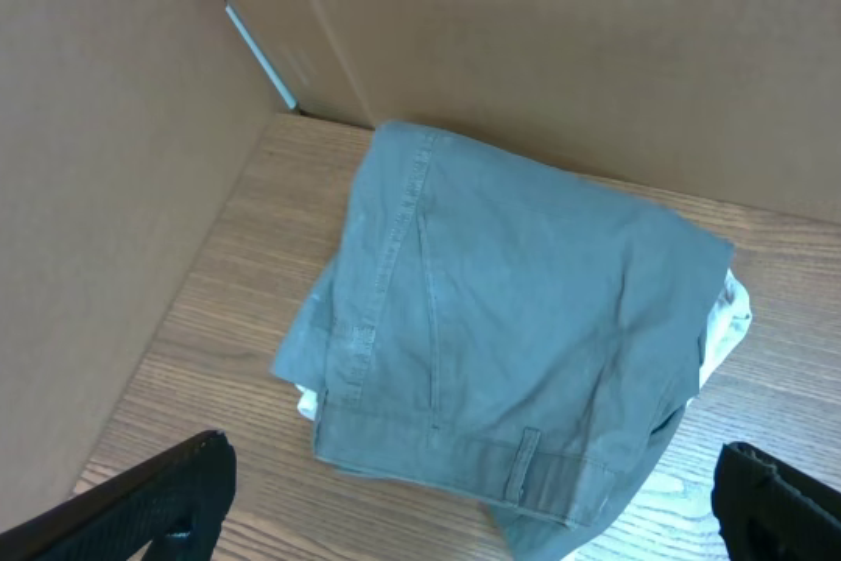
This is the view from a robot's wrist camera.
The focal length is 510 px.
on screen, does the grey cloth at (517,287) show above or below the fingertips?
Above.
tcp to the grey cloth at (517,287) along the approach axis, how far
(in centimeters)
About 24.1 cm.
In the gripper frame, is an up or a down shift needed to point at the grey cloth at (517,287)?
Down.
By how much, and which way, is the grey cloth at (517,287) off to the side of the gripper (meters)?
0.028 m right.
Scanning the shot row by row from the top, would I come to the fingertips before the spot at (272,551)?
Yes.
